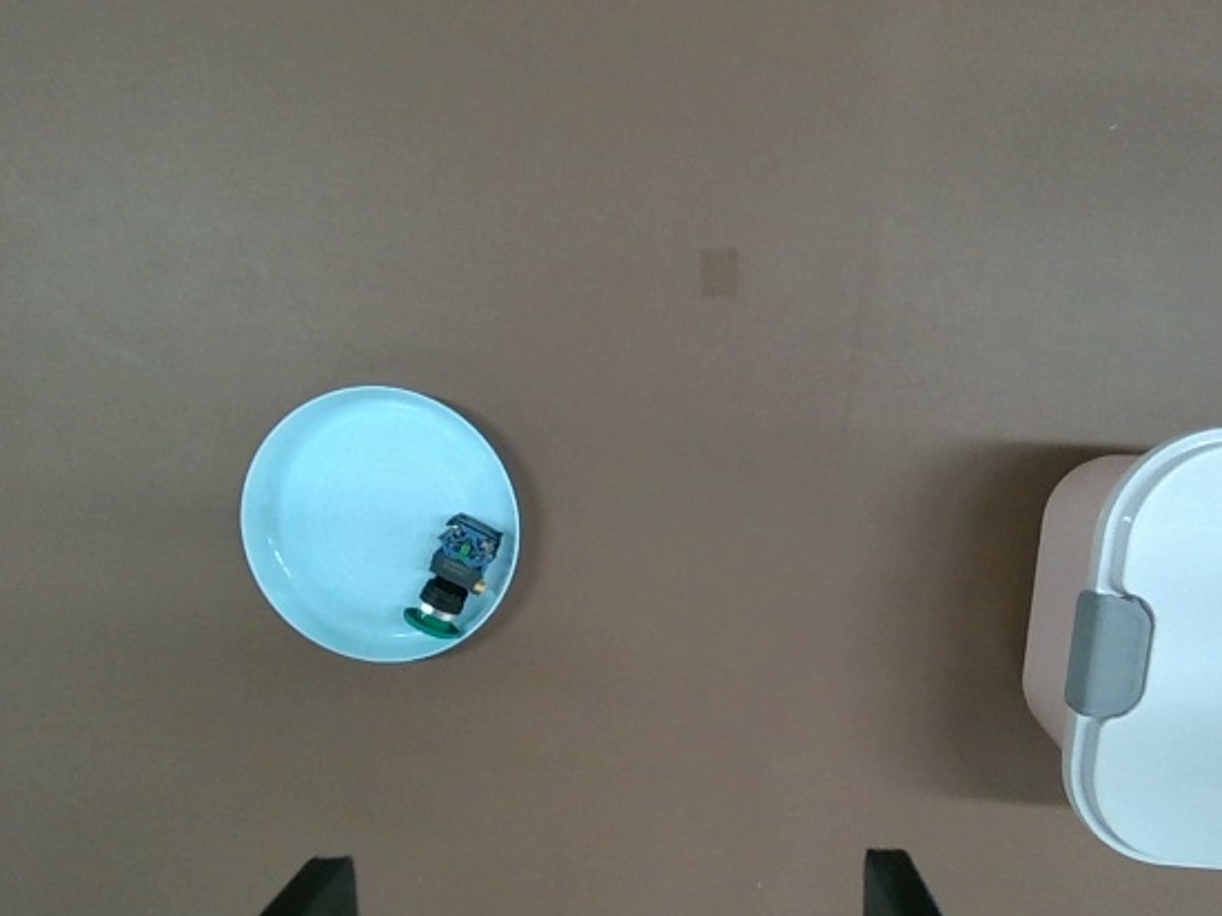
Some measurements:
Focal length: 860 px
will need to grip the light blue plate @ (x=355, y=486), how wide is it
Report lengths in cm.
18.4
